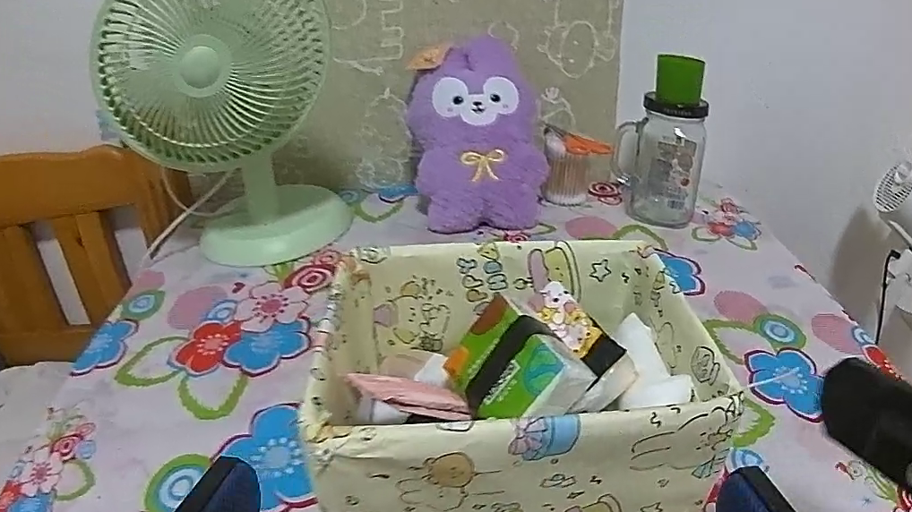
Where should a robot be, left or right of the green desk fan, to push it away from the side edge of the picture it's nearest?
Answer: left
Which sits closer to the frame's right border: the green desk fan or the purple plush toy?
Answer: the purple plush toy
